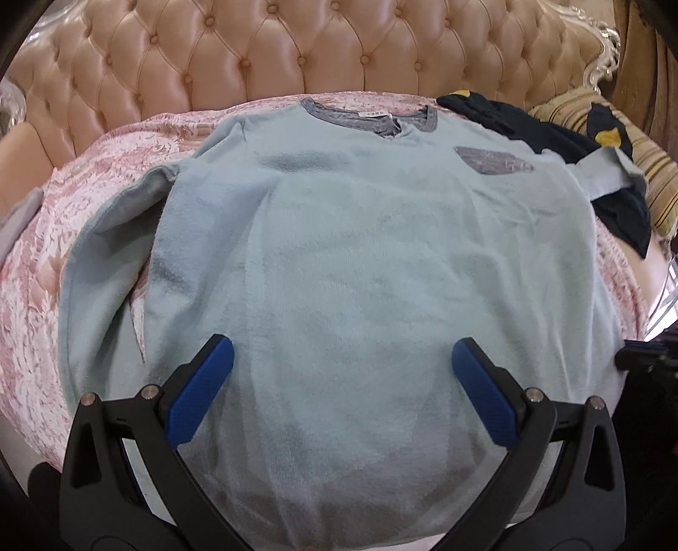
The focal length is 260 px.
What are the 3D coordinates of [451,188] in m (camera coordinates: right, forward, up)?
(0.081, 0.173, 0.058)

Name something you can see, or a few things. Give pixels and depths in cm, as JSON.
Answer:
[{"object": "sweater", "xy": [360, 262], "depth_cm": 13.4}]

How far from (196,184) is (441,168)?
0.578 ft

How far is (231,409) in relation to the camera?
9.2 centimetres

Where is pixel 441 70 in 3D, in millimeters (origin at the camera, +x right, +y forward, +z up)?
(260, 497, 510)

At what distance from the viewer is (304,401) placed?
94mm

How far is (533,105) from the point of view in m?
0.573

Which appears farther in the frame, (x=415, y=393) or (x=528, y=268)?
(x=528, y=268)

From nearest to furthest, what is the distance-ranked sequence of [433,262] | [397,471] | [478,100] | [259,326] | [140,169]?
[397,471], [259,326], [433,262], [140,169], [478,100]

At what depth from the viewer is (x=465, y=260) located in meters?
0.139

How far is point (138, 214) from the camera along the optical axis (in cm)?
13.8

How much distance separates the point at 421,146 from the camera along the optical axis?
20.2cm

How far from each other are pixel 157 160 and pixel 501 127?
0.532m

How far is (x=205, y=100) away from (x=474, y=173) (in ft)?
1.898

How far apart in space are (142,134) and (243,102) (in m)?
0.253

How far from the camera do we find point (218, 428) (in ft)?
0.290

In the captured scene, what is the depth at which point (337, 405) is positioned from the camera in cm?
9.4

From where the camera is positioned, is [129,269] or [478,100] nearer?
[129,269]
